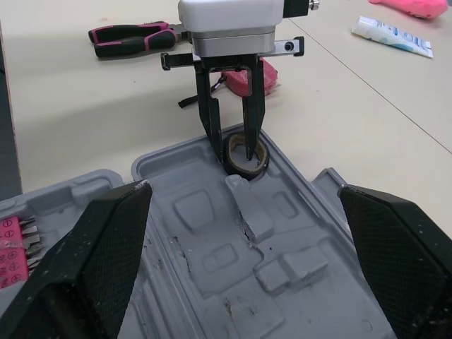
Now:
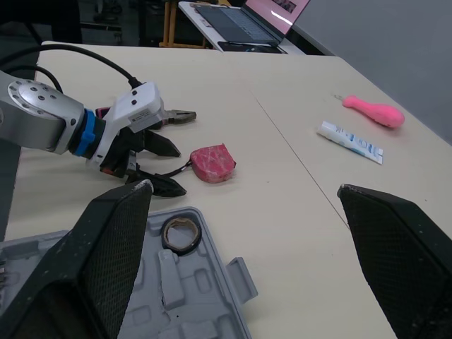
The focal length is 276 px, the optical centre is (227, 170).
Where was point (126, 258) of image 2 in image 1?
on the gripper
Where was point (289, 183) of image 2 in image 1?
[341, 89]
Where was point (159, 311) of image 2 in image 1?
[246, 246]
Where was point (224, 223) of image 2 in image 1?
[285, 139]
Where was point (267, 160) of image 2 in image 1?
[308, 67]
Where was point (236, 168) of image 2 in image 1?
[277, 79]
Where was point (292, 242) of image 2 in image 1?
[367, 150]
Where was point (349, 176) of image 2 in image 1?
[402, 74]
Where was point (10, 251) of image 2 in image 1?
[37, 205]
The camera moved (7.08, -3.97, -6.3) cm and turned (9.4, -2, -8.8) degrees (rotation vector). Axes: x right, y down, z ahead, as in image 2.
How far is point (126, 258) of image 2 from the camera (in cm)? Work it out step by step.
Same point in image 1: it moves with the camera, so can't triangulate
Depth by eye ≈ 7.7 cm
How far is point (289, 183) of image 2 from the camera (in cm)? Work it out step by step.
Same point in image 1: (341, 89)
Lens distortion: small
Corrected for the turn = (341, 89) rotated by (-9.4, 2, 8.8) degrees = (357, 154)
Parallax in x = 357 − 289 = 68 px
Pixels from centre = 357 − 227 = 130 px
Depth = (focal length × move right − pixels from centre × move ahead) ÷ parallax = (276 × 7.08 − 130 × (-6.3)) ÷ 68 = (1954.08 − (-819)) ÷ 68 = 2773.08 ÷ 68 = 40.8 cm
